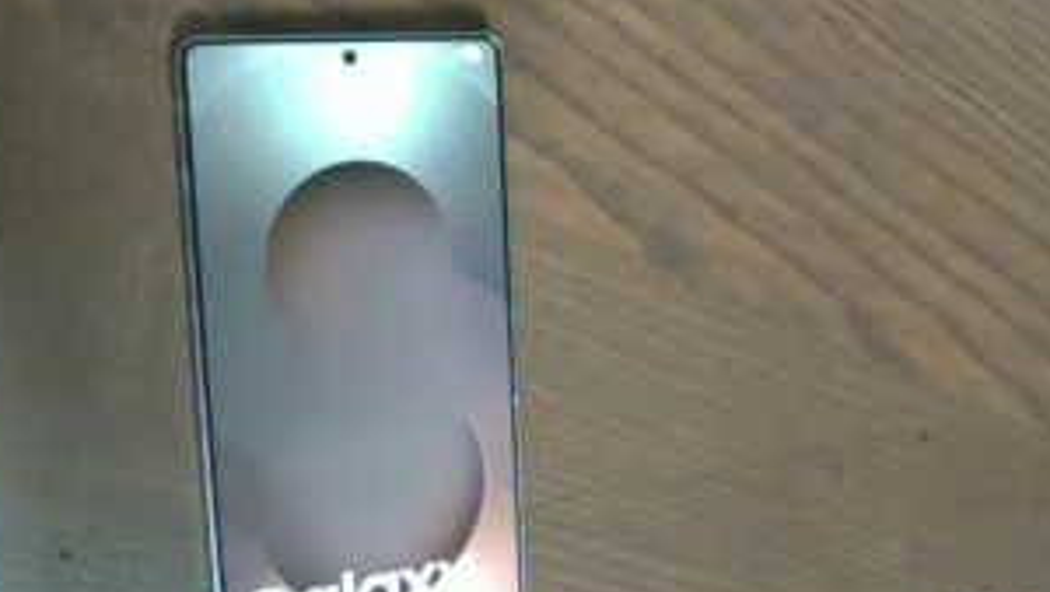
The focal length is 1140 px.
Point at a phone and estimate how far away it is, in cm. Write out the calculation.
Location: (337, 124)
Edge pixels: (197, 397), (516, 382)
Size in pixels = √((516 - 197)² + (397 - 382)²) = 319 px
True size ≈ 7.7 cm
Depth = focal length · true size / size in pixels = 1140 · 7.7 / 319 = 27.5 cm
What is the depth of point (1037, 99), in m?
0.38
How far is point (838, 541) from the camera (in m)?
0.35
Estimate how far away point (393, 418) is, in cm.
26.6
